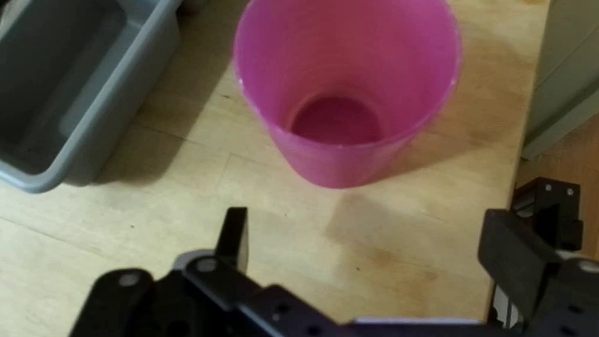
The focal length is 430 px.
Given the grey cutlery tray at (72, 138) and the pink cup at (346, 73), return the one closer to the camera.
A: the pink cup
B: the grey cutlery tray
B
How far does the camera sit from the surface at (208, 31)?
A: 41.4 cm
B: 25.3 cm
C: 15.5 cm
B
What depth does the camera see the surface at (108, 68) at?
A: 11.2 cm
B: 24.7 cm
B
Estimate, in the real 3D scene, the distance from the grey cutlery tray at (72, 138) to the pink cup at (346, 73).
A: 3.3 cm
B: 13.1 cm
C: 1.6 cm
D: 6.5 cm
B
